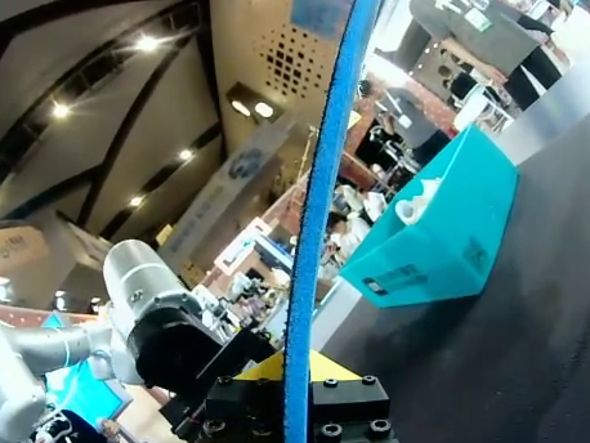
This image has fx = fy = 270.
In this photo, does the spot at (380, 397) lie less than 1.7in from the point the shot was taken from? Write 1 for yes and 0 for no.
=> 0
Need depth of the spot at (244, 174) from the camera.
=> The spot at (244, 174) has a depth from the camera of 679.1cm.
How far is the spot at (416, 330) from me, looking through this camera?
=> The camera is separated from the spot at (416, 330) by 39.1cm.
